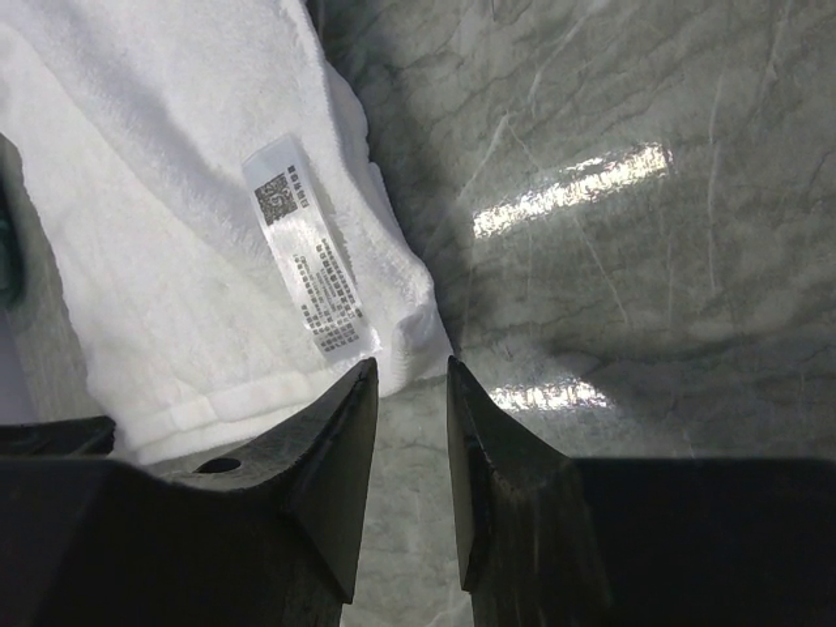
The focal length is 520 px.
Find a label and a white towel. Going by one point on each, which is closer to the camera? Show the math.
Label: pixel (311, 267), depth ~ 18.7 cm
White towel: pixel (137, 105), depth ~ 23.7 cm
Comparison: 18.7 < 23.7
Answer: label
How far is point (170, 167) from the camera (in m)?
0.221
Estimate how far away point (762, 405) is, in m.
0.123
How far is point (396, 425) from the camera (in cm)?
20.9
